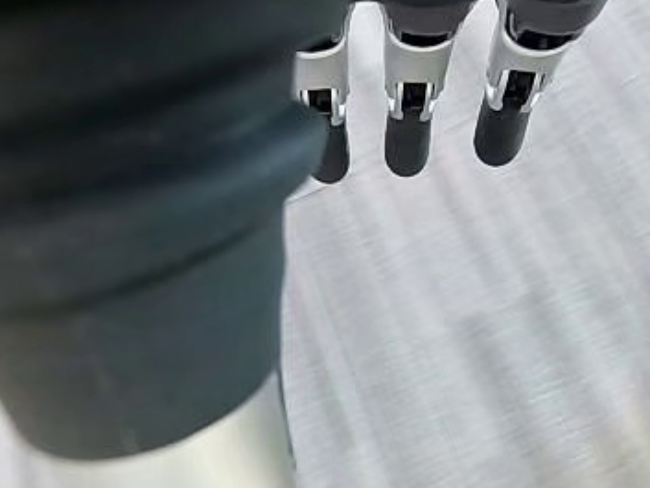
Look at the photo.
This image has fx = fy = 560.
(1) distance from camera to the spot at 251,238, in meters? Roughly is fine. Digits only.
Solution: 0.06
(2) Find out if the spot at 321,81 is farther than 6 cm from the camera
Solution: Yes
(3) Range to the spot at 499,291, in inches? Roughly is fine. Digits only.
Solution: 23
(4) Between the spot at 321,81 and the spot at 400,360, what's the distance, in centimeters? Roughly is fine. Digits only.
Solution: 50
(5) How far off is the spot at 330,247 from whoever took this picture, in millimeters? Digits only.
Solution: 660
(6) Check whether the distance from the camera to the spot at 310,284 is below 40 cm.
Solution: No
